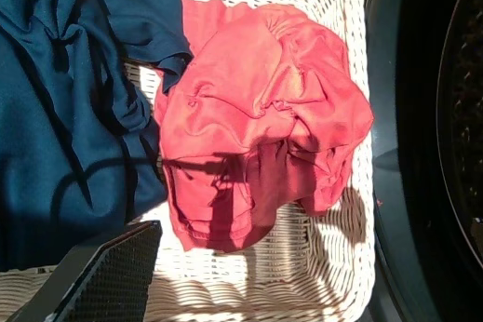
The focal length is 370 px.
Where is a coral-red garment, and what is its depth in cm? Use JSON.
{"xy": [260, 122], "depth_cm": 25.9}
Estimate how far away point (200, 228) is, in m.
0.29
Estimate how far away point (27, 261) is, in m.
0.23
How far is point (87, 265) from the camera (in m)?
0.07
